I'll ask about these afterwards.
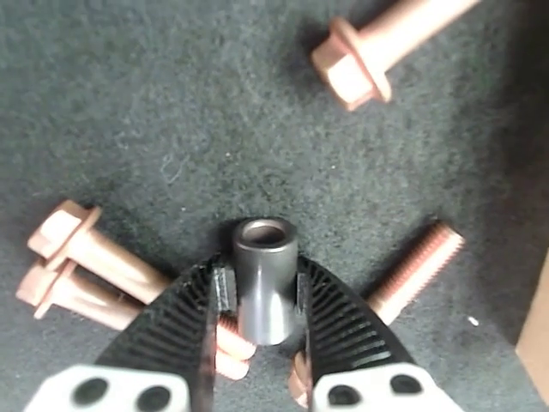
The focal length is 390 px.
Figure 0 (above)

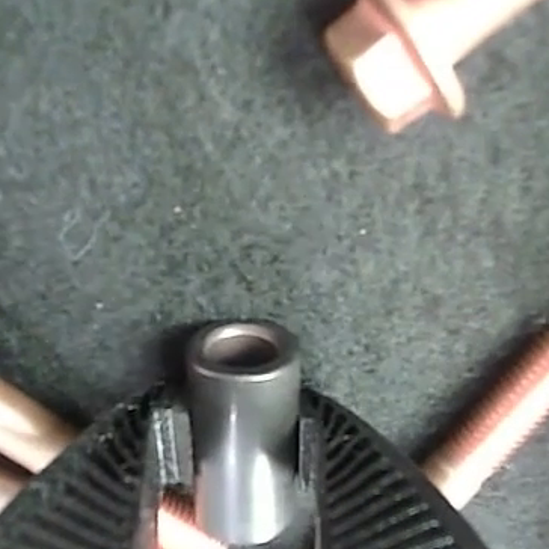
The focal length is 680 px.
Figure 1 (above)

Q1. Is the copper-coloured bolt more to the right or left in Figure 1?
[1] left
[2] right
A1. 2

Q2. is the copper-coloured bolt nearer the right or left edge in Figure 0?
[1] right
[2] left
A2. 1

